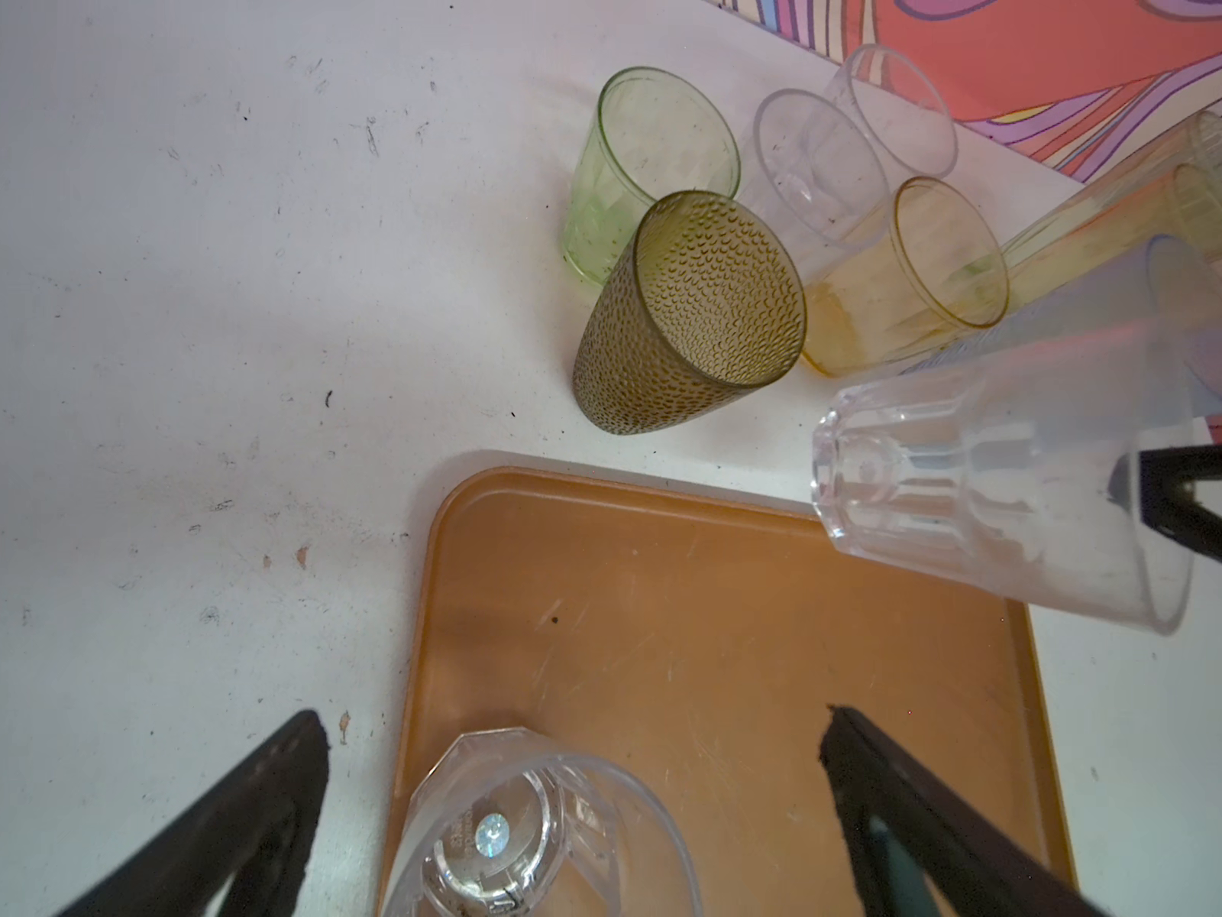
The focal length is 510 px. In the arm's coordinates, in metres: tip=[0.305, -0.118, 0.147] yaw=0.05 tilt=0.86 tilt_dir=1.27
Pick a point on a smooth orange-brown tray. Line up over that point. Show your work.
Smooth orange-brown tray: at (654, 625)
Going straight down, the gripper lands at: (450, 686)
Error right in the picture: about 0.096 m
Error up in the picture: about 0.022 m
Picture right, in the arm's axes = (cos(yaw), sin(yaw)) = (cos(0.05), sin(0.05)) = (0.999, 0.050)
Picture up, in the arm's axes = (-sin(yaw), cos(yaw)) = (-0.050, 0.999)
Move = error right * picture right + error up * picture up = 0.096 * (0.999, 0.050) + 0.022 * (-0.050, 0.999) = (0.095, 0.027) m
Target = tip + move = (0.305, -0.118) + (0.095, 0.027) = (0.400, -0.091) m
Length of the move = sqrt(0.095^2 + 0.027^2) = 0.099 m
Lined up to begin with (within 0.02 m)? 0.099 >= 0.02, so no
